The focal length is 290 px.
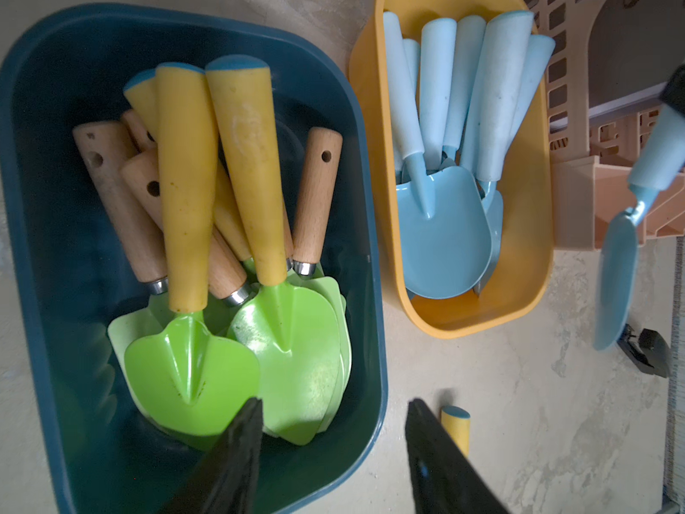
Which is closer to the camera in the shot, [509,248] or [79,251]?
[79,251]

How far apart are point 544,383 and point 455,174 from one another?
0.299m

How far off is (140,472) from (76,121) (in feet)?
0.613

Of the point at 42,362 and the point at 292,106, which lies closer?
the point at 42,362

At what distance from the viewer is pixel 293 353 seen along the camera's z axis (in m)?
0.184

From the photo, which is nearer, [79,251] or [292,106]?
[79,251]

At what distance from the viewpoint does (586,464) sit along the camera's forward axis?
0.402 meters

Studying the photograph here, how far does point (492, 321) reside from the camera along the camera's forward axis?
0.219 metres

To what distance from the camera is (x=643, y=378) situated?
1.518ft

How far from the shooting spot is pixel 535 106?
0.241 m

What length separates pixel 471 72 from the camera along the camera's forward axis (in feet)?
0.734

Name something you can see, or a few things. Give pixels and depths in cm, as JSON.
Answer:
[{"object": "teal box", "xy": [378, 311], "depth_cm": 17.6}]

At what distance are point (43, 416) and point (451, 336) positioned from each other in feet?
0.696

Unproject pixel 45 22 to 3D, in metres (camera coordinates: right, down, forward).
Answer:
(-0.118, -0.087, 0.110)

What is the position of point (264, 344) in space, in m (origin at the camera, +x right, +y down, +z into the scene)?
(-0.048, 0.049, 0.176)

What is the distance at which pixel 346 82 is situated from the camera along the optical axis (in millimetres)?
160

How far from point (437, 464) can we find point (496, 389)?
305mm

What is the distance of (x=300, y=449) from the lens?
191mm
